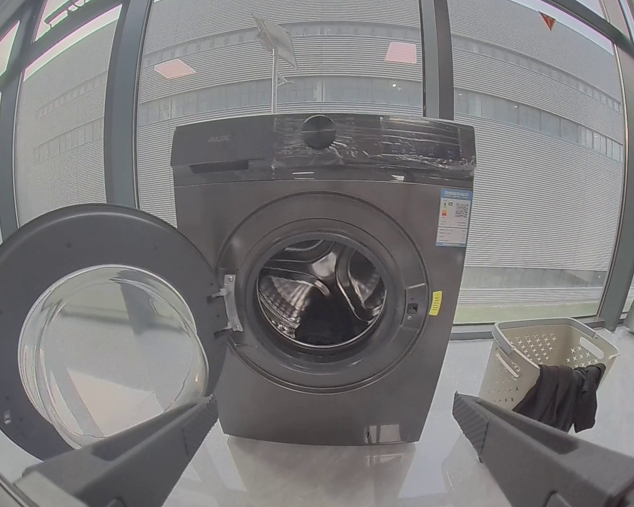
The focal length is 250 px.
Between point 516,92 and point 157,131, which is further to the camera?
point 157,131

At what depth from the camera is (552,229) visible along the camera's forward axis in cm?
100.8

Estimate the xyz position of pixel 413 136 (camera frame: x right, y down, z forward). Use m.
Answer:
(0.170, -0.213, 0.411)

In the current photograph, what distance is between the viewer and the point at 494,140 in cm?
93.6

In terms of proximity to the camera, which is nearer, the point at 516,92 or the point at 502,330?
the point at 502,330

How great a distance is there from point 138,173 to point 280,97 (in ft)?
2.684

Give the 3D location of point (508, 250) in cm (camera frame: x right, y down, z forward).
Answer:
(95.4, -3.1, 105.6)

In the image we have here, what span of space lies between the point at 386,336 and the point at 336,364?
13.4cm

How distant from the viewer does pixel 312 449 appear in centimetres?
60.2

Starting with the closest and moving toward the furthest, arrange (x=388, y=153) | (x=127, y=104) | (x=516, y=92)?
(x=388, y=153) < (x=516, y=92) < (x=127, y=104)

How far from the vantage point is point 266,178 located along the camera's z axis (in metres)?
0.449

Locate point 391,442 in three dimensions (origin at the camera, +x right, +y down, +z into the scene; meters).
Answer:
(0.212, 0.543, 0.589)

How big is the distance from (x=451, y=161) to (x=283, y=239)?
0.343 metres

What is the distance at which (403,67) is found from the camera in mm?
936

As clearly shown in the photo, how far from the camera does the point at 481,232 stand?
1.046 metres

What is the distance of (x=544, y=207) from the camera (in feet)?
3.237

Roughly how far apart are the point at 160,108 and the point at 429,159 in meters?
1.309

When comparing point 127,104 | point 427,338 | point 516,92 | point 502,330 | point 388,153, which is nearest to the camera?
point 388,153

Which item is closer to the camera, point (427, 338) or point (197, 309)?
point (197, 309)

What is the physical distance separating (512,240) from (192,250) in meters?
1.340

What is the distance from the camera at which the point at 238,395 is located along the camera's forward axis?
1.896ft

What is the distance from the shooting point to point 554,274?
1.072 metres

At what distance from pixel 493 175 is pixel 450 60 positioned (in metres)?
0.539
